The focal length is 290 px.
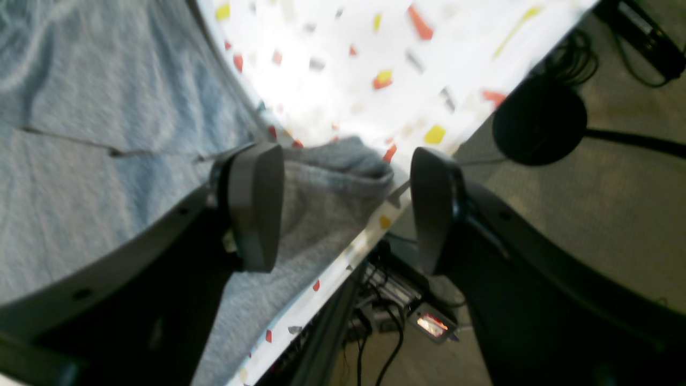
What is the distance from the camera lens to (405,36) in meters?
0.161

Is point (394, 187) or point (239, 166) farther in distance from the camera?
point (394, 187)

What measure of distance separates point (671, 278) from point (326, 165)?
896 mm

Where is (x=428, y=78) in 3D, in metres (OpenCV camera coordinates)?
(0.047, -0.064, 0.163)

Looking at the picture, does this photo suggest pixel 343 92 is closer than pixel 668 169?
Yes

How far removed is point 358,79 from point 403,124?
37 millimetres

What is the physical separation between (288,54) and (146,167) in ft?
0.444

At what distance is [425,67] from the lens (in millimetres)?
162

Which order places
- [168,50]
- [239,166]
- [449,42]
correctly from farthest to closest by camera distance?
[168,50] → [449,42] → [239,166]

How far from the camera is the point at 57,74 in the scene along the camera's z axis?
21.4 centimetres

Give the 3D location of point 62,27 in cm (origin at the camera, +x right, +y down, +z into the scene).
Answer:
(-19.9, -11.8, 20.4)

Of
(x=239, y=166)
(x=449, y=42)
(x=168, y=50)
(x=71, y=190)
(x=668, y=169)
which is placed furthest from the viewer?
(x=668, y=169)

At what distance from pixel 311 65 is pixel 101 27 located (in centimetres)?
15.2

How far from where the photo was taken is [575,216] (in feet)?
2.190

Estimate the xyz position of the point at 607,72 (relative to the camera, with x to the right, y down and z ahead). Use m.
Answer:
(0.541, -0.249, 0.594)

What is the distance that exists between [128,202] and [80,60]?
0.349ft

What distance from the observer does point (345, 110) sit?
0.177 meters

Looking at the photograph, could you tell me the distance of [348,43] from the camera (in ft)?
0.553

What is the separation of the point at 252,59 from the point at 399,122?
99 mm

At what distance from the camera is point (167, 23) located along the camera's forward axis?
18.8 centimetres

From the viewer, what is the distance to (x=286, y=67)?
7.04 inches

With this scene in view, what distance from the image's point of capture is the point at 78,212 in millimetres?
239
